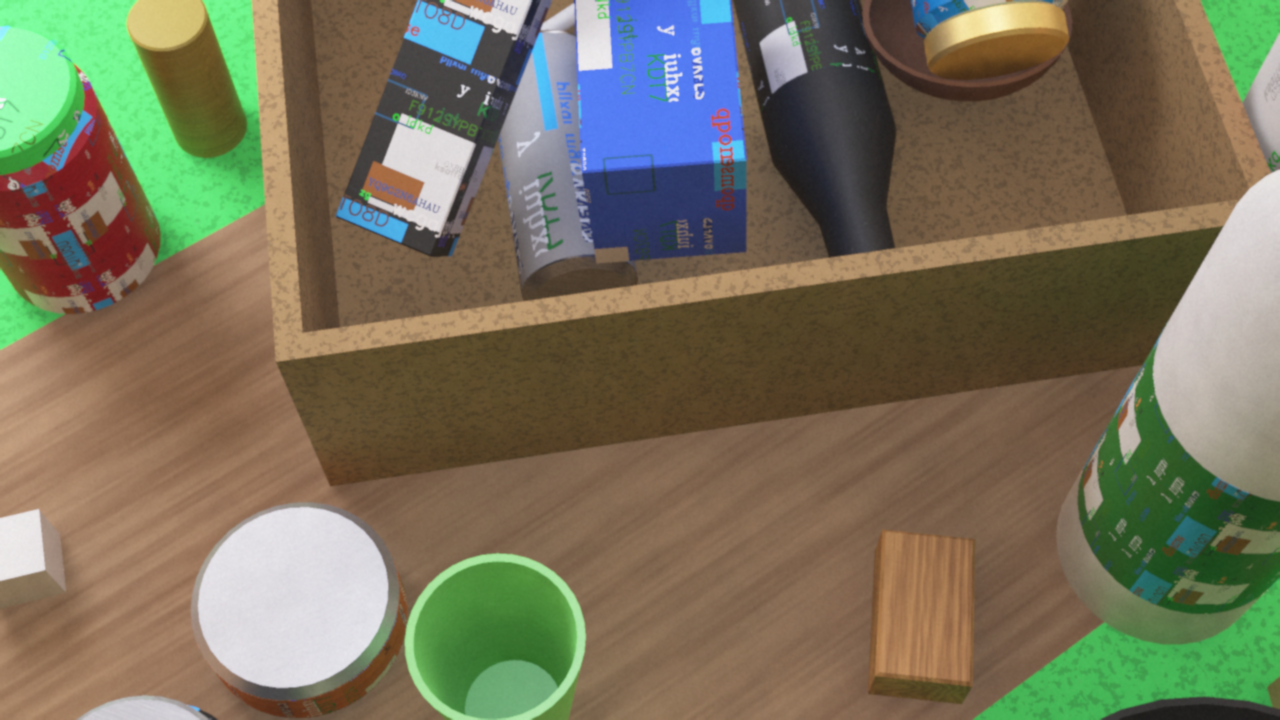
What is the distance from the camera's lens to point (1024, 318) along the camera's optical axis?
27.22 inches

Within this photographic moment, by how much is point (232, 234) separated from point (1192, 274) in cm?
44.0

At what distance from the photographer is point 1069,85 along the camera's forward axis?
0.82 meters

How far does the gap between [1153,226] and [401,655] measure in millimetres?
354

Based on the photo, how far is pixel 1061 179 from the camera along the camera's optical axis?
0.80m

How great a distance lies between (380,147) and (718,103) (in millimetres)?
142

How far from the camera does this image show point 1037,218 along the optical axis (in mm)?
787

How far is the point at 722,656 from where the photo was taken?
69.1cm

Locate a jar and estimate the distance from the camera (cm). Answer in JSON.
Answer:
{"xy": [989, 35], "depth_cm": 70.5}

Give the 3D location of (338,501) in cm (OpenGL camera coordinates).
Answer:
(-13.3, -6.2, -72.4)

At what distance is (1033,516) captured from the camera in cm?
72.0

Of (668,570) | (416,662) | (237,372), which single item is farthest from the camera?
(237,372)

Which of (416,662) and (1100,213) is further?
(1100,213)

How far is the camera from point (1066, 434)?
738mm

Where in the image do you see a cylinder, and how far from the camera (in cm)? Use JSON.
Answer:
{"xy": [188, 74], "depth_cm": 75.2}

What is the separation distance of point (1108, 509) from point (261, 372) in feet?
1.24

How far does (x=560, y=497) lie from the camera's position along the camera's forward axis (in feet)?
2.38

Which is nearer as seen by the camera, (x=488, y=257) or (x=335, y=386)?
(x=335, y=386)

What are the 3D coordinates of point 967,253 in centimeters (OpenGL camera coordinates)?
(12.8, 4.2, -64.2)
